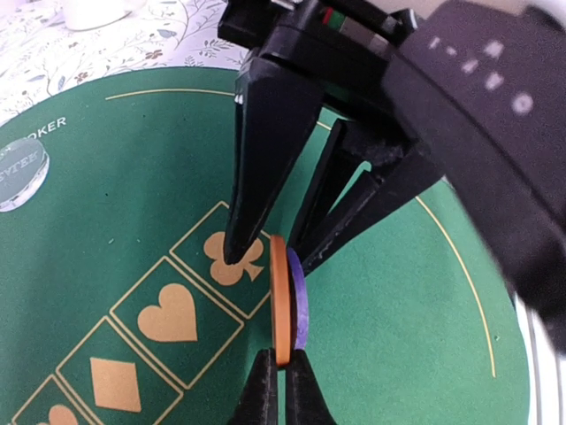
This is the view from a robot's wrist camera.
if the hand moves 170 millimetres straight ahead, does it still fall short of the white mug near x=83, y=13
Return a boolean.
True
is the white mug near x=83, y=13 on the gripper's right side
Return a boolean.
False
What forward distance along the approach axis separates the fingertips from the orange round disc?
6 millimetres.
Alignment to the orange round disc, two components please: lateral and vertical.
Left: 1 millimetre, up: 35 millimetres.
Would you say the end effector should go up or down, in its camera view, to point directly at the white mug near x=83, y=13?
Up.
